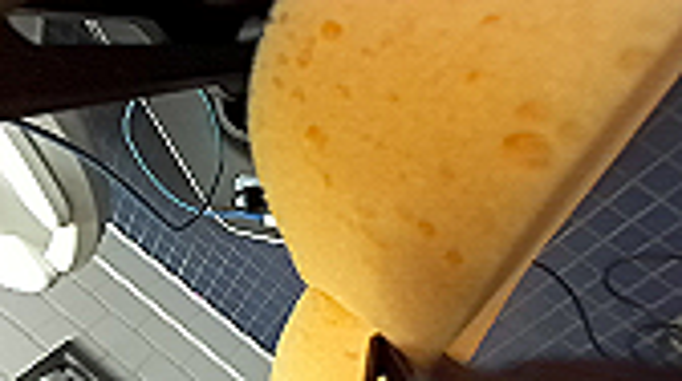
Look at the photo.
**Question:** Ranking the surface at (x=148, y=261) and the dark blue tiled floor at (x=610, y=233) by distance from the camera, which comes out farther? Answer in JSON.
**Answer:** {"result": "surface at (x=148, y=261)"}

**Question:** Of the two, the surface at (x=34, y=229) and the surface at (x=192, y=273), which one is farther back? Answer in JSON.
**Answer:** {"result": "surface at (x=192, y=273)"}

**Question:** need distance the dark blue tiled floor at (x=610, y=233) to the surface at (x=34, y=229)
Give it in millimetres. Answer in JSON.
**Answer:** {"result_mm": 971}

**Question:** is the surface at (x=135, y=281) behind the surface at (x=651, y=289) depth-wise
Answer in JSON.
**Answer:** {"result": true}

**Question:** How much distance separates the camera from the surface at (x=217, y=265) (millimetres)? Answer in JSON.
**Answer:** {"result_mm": 1009}

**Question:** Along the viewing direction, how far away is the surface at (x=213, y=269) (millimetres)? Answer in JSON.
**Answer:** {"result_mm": 1021}

